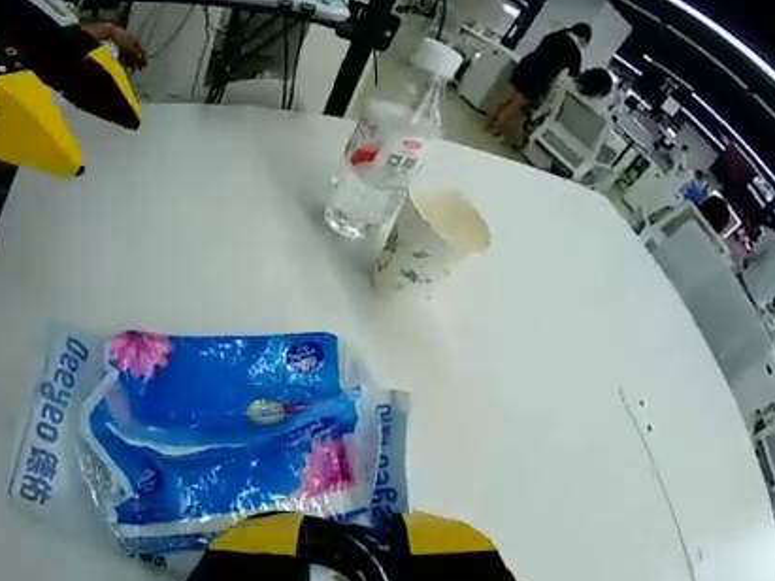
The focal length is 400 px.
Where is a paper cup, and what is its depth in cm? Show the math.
Position in the image: (408, 251)
Edges: (402, 213), (446, 277)
Apparent size = √((446 − 402)² + (277 − 213)²) = 78 px
True size ≈ 5.3 cm
Depth = focal length × true size ÷ apparent size = 400 × 5.3 ÷ 78 = 27.2 cm
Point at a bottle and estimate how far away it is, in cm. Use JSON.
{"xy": [391, 138], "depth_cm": 25.3}
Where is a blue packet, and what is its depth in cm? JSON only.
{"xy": [185, 393], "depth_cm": 19.0}
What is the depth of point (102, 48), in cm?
12.8
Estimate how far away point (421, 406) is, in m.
0.262
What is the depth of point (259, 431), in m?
0.178
